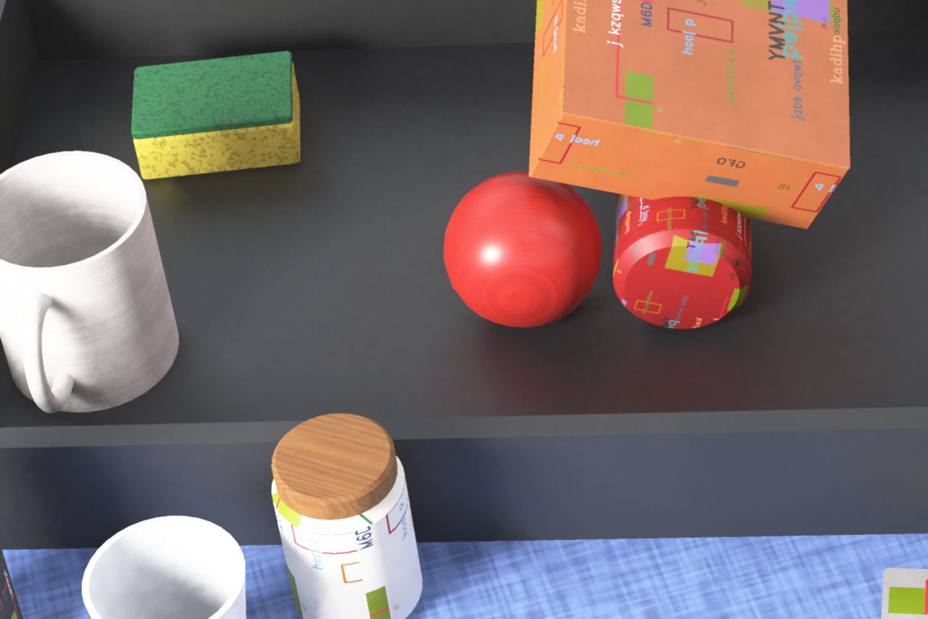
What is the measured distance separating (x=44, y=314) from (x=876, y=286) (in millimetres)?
436

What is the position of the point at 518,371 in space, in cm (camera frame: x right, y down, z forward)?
(2.8, 3.2, 159.5)

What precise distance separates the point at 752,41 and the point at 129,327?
0.354 m

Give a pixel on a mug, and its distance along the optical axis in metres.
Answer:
[88,305], 1.555 metres

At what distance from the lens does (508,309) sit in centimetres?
157.9

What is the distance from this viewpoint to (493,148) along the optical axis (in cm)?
172.4

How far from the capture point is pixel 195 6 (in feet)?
5.861

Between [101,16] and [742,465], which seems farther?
[101,16]

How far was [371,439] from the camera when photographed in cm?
143.3

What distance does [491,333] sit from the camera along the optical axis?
161.8cm

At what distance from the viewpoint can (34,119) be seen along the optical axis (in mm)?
1784

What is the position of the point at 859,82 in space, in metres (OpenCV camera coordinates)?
(0.225, -0.129, 1.733)

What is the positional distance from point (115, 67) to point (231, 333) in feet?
0.814

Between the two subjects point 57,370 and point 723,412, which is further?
point 57,370

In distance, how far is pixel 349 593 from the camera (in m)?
1.449

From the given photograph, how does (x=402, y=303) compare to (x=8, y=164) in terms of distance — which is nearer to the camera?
(x=402, y=303)

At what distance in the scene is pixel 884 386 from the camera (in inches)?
61.44

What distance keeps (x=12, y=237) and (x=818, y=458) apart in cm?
45.2
